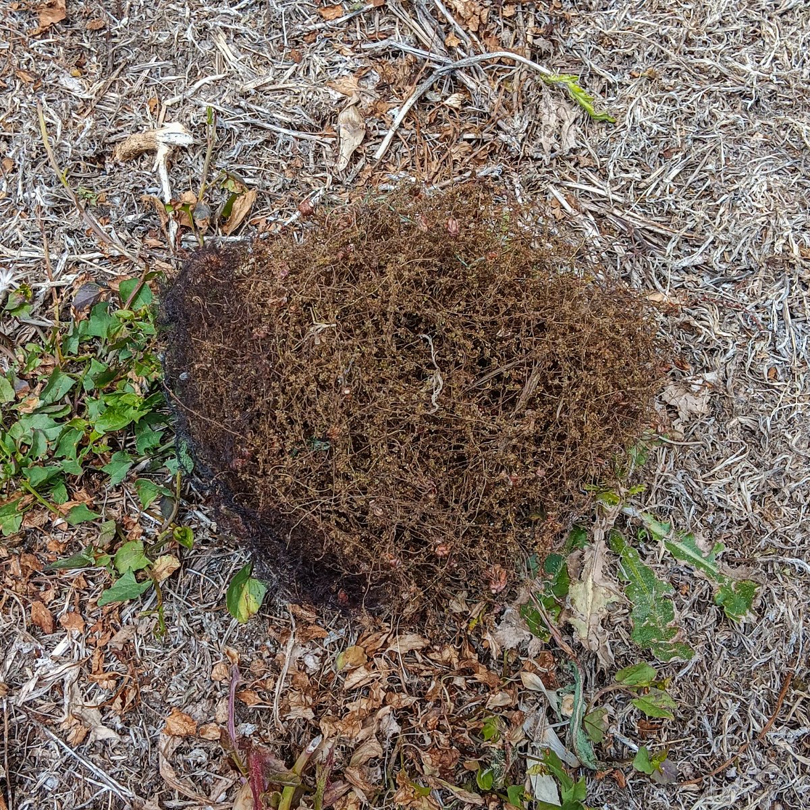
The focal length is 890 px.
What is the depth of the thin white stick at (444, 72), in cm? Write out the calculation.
Edges: (373, 158), (548, 70)
True size ≈ 13.9 cm
Size in the image = √((548 - 373)² + (158 - 70)²) = 196 px
Distance from the camera = focal length · true size / size in the image = 890 · 13.9 / 196 = 63.1 cm
